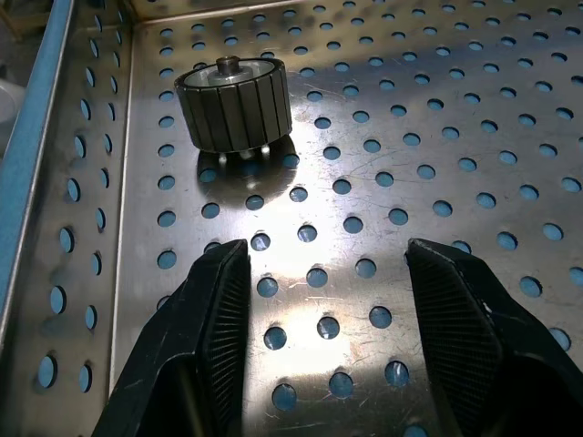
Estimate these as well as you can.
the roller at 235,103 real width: 0.037 m
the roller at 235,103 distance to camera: 0.117 m
